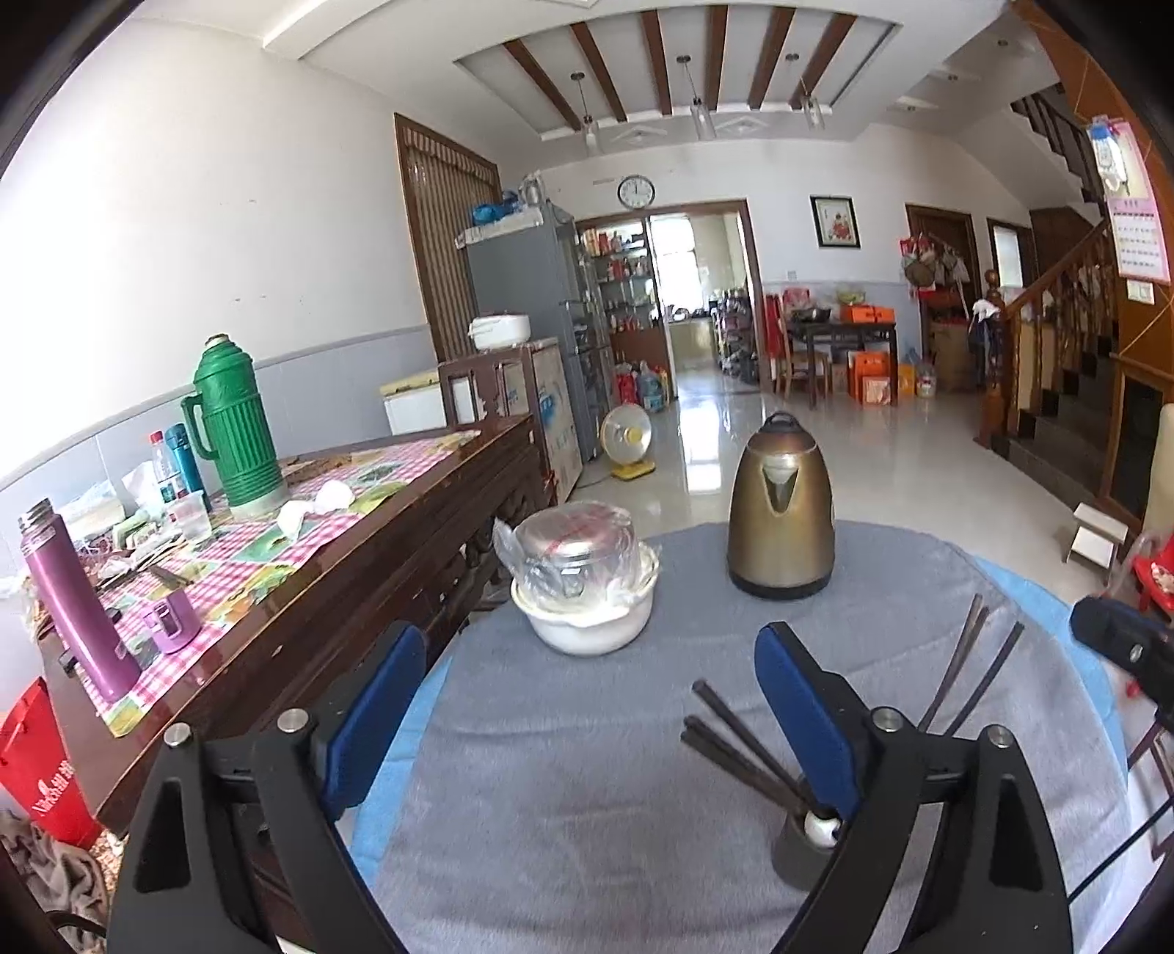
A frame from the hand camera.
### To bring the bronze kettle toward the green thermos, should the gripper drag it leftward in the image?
Yes

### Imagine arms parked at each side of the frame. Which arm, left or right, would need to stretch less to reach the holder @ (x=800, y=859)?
Right

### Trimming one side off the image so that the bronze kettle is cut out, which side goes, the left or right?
Right

